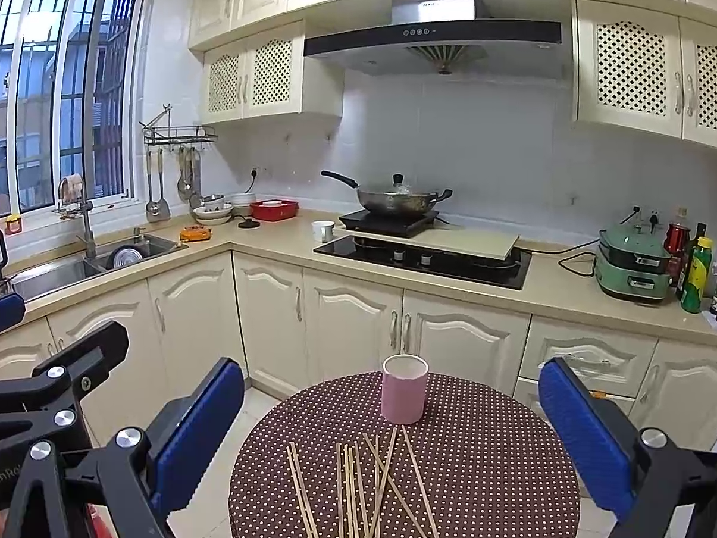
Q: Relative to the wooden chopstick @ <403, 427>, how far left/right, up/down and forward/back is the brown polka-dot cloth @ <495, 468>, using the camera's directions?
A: Right by 0.147 metres, down by 0.036 metres, back by 0.100 metres
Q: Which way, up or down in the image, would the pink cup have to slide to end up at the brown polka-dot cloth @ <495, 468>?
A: Down
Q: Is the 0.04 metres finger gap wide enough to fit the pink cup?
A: No
